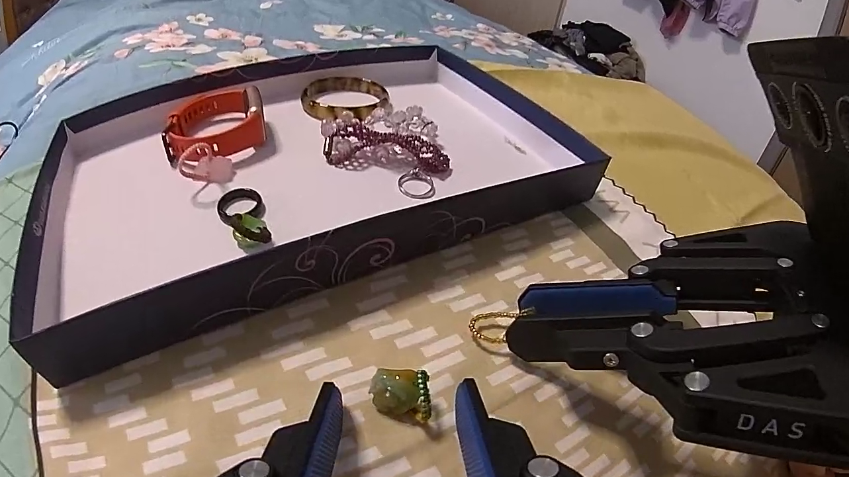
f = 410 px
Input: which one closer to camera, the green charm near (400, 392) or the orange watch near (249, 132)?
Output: That would be the green charm.
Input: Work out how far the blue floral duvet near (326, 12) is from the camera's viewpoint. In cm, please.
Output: Looks like 81.6cm.
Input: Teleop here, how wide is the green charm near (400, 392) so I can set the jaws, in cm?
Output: Around 1.9cm, I'd say.
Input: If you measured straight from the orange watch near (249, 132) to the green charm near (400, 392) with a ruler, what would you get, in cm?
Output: 16.5cm or so.
